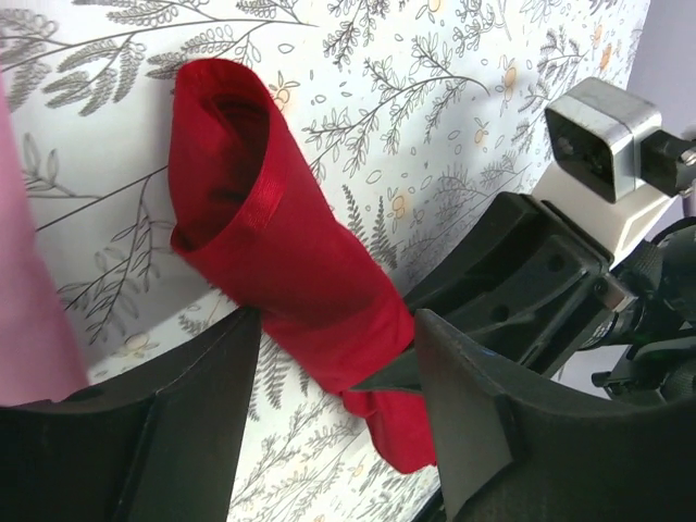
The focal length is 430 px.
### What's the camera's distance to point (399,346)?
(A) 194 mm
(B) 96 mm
A

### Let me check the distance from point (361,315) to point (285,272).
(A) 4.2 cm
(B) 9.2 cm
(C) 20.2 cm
A

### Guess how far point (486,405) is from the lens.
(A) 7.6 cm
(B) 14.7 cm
A

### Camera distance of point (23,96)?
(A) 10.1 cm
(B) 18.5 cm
A

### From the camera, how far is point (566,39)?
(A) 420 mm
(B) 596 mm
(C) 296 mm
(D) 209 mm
C

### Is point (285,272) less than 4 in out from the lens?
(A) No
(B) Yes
A

